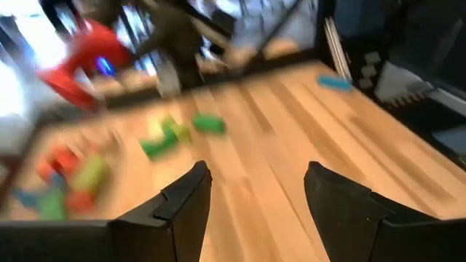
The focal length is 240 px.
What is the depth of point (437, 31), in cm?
177.6
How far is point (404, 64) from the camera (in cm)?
207.9
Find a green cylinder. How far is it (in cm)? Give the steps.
Position in the image: (209, 124)
Opposite edges: (192, 121), (225, 126)
Size in pixels = sqrt((225 - 192)^2 + (126 - 121)^2) = 33 px
Real size: about 6.9 cm
Depth = focal length * real size / size in pixels = 240 * 6.9 / 33 = 50.2 cm
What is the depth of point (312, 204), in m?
0.097
